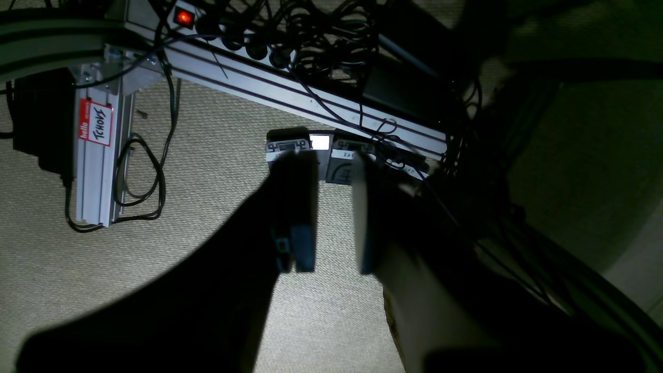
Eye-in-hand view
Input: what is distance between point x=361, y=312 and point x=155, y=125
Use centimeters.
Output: 68.9 cm
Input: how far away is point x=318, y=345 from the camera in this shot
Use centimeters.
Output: 83.1 cm
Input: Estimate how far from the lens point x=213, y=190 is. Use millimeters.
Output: 638 mm
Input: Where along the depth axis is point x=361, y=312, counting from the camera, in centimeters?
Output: 80.5 cm
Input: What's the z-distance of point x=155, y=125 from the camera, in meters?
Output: 0.547 m
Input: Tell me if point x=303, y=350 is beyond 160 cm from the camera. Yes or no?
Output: no
